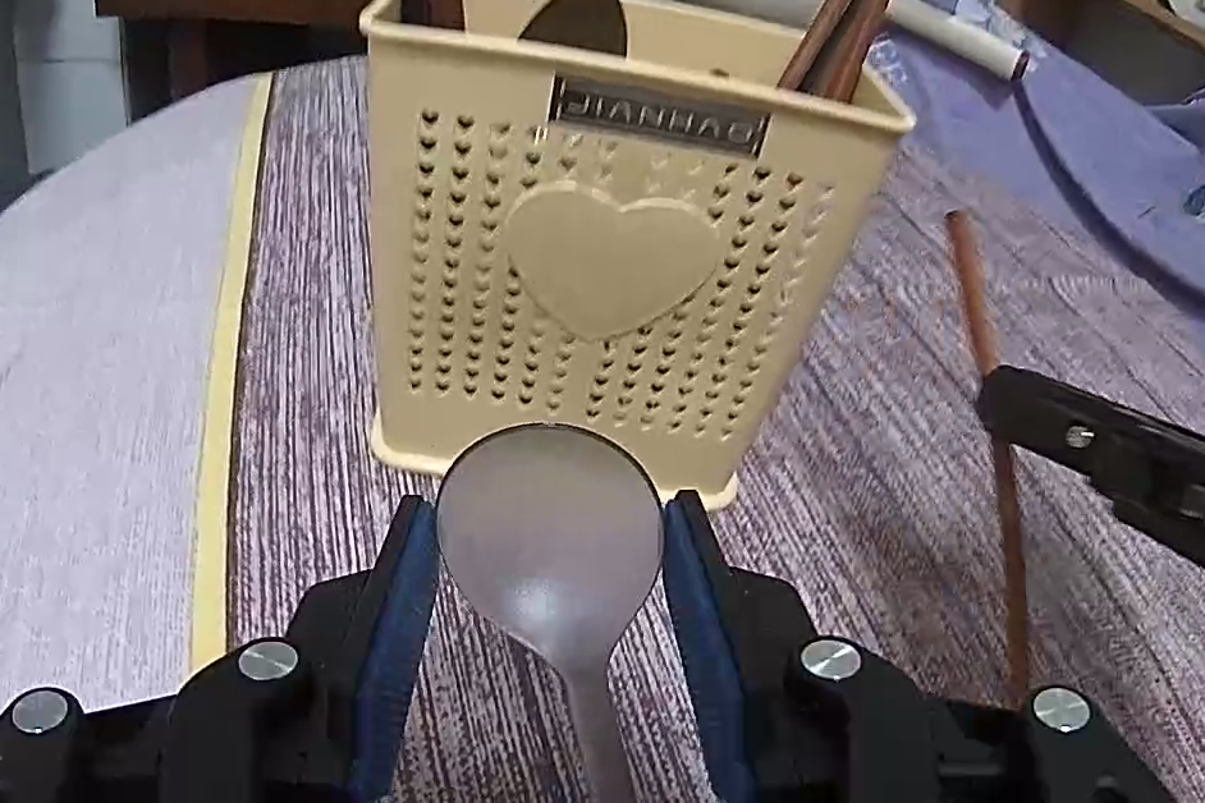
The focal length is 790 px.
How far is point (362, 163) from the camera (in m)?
0.427
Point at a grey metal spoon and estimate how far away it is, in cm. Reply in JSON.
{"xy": [544, 514], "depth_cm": 12.3}
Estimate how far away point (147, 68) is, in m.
0.840
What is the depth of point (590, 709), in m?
0.109
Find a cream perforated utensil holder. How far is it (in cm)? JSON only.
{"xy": [608, 243], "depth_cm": 20.6}
